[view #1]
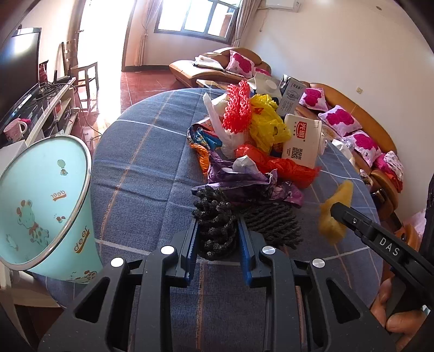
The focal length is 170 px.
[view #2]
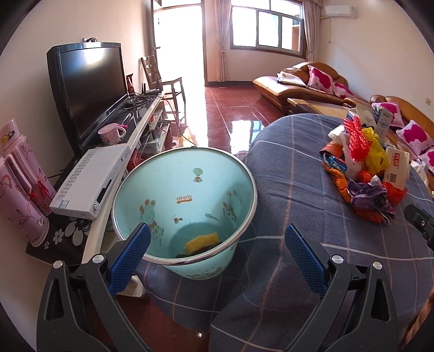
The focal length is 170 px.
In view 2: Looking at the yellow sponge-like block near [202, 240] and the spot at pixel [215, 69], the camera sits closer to the yellow sponge-like block near [202, 240].
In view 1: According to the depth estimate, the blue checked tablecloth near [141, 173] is 16.8 cm from the camera.
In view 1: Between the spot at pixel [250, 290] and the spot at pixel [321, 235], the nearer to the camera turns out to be the spot at pixel [250, 290].
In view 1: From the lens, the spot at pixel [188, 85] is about 191.2 cm away.
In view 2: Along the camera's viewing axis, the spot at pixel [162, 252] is 35.2 cm out.
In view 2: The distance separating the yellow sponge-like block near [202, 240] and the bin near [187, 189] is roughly 12.6 cm.
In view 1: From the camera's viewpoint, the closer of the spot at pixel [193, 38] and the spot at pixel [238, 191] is the spot at pixel [238, 191].
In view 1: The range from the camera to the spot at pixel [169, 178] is 17.7 cm.
